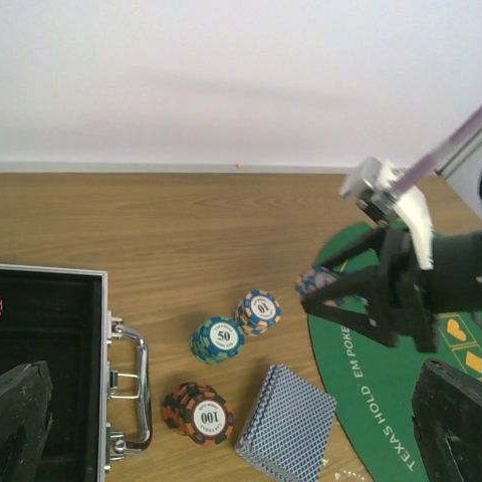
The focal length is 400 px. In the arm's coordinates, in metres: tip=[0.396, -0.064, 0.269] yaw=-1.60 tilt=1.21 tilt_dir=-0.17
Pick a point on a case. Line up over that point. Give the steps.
Case: pixel (6, 331)
Where the gripper would land: below the picture
Error right in the picture: about -0.104 m
Error up in the picture: about 0.124 m
Picture right, in the arm's axes = (cos(yaw), sin(yaw)) = (cos(-1.60), sin(-1.60)) = (-0.029, -1.000)
Picture up, in the arm's axes = (-sin(yaw), cos(yaw)) = (1.000, -0.029)
Move = error right * picture right + error up * picture up = -0.104 * (-0.029, -1.000) + 0.124 * (1.000, -0.029) = (0.127, 0.100) m
Target = tip + move = (0.396, -0.064) + (0.127, 0.100) = (0.523, 0.036) m
Distance to move = sqrt(0.127^2 + 0.100^2) = 0.162 m
Already lined up (within 0.02 m)? 0.162 >= 0.02, so no
